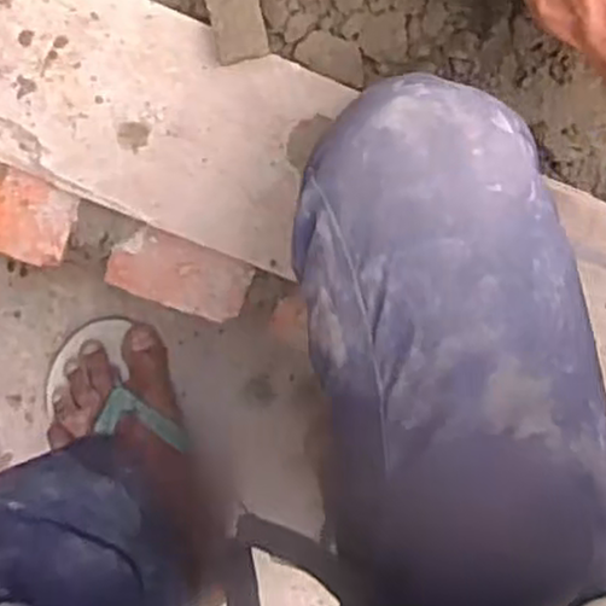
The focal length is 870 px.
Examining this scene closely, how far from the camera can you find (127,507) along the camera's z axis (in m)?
0.665

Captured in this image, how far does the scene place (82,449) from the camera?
2.263ft

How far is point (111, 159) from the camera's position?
1.801ft

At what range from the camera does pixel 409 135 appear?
1.300 feet

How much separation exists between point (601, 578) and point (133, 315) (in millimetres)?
430

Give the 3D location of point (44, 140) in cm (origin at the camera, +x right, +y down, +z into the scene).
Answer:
(-16.2, -10.4, 54.3)

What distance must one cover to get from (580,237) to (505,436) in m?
0.201

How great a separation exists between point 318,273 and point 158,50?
0.194 metres

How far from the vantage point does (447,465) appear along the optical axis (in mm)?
451

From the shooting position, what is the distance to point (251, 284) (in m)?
0.601

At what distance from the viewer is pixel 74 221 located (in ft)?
1.907

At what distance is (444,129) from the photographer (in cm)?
39.7

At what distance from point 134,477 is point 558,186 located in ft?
1.294

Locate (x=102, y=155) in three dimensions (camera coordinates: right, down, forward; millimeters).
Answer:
(-127, -95, 547)

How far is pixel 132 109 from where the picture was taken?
1.768 feet

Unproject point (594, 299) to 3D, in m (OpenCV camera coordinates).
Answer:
(0.202, -0.004, 0.596)

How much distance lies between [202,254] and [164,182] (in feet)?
0.195

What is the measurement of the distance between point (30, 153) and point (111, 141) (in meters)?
0.051
